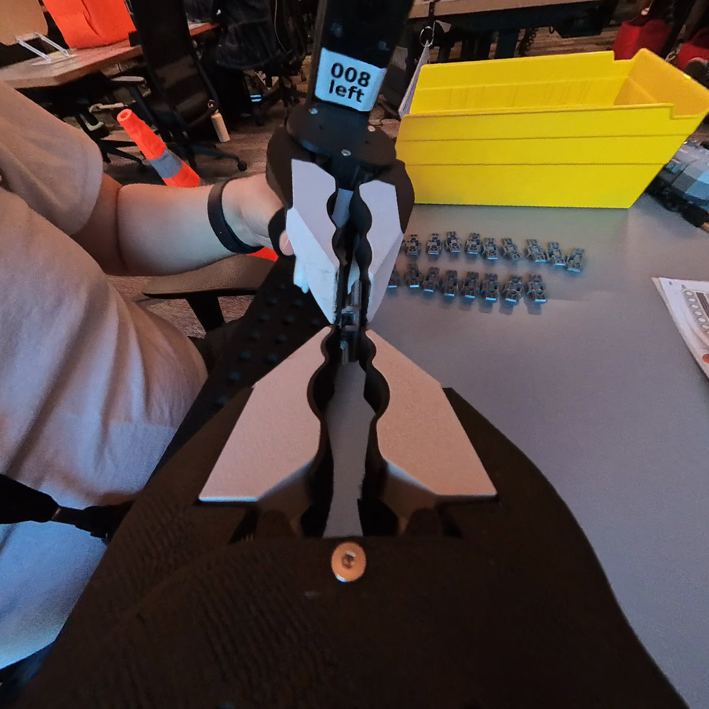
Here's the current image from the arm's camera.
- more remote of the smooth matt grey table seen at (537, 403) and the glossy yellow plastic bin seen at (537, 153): the glossy yellow plastic bin
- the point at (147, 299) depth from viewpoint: 1.446 metres
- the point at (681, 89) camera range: 0.305 metres
